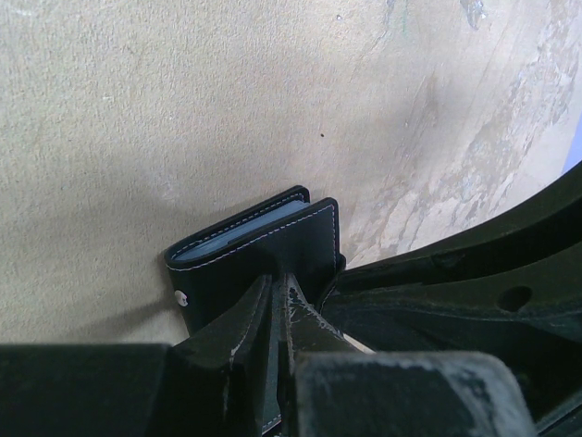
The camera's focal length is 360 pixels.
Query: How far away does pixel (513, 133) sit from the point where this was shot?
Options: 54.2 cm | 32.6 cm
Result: 32.6 cm
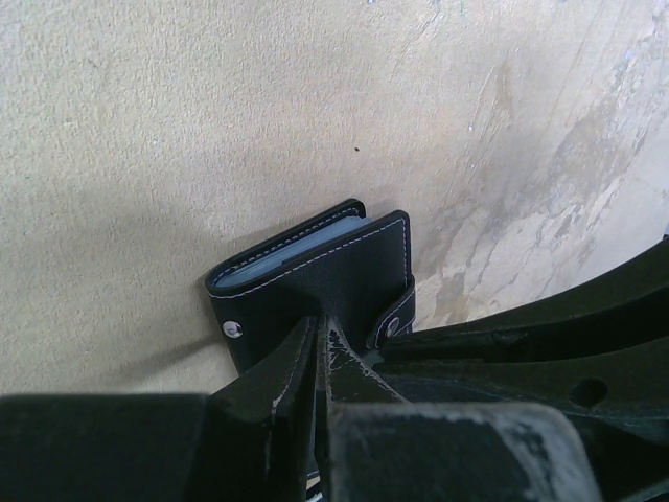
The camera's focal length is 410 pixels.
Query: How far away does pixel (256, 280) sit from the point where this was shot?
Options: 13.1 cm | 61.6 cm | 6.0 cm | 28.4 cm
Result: 13.1 cm
